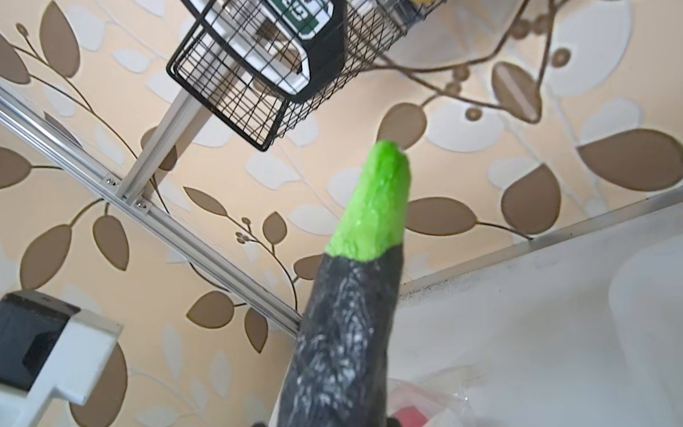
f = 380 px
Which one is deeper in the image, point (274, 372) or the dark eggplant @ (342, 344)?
Point (274, 372)
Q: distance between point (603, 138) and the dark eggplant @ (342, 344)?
About 44 centimetres
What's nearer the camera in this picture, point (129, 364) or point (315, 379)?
Point (315, 379)
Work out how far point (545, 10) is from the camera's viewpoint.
About 35 centimetres
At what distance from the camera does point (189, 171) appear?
About 61 centimetres
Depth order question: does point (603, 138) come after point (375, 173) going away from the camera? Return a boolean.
True
